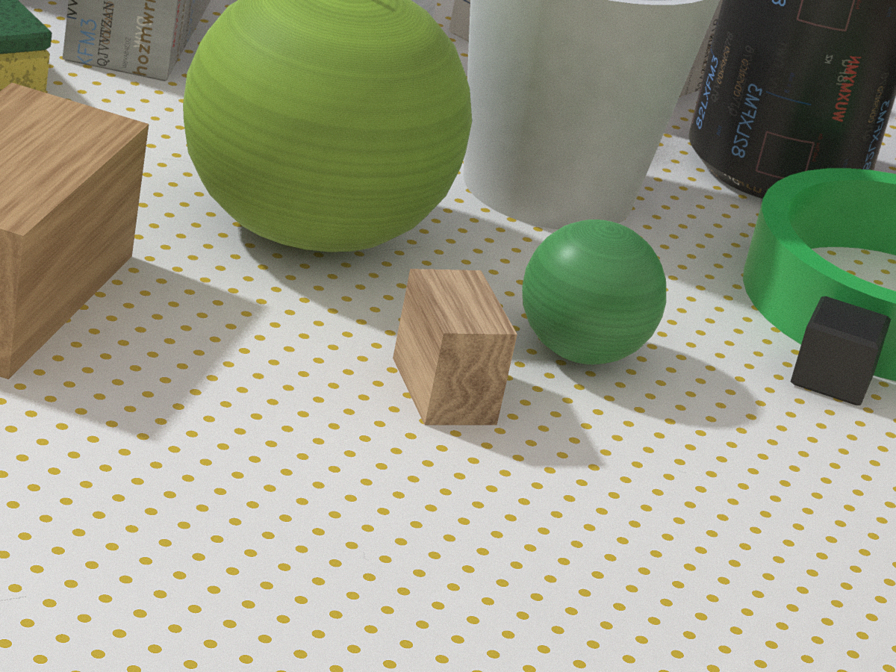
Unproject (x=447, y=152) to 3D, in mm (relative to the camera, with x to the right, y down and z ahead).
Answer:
(0, -51, 659)

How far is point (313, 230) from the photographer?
0.656 meters

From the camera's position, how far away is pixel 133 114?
74.2cm

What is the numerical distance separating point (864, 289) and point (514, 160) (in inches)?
4.49

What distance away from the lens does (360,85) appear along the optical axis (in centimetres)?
63.8

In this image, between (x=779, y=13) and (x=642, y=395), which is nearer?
(x=642, y=395)

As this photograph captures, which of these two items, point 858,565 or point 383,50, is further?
point 383,50

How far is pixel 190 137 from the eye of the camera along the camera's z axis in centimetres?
66.4

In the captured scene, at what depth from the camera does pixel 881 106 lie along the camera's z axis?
2.488 feet

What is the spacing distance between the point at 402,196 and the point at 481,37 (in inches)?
3.03

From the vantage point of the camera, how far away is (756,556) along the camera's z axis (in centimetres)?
58.8

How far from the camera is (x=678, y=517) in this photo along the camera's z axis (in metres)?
0.597

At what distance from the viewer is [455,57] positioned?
66.6cm

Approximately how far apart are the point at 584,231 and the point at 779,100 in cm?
13.7

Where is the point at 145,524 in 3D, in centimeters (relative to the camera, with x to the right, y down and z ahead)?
(-7.1, 4.4, 55.3)

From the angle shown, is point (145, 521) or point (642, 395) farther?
point (642, 395)

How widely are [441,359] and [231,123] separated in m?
0.096
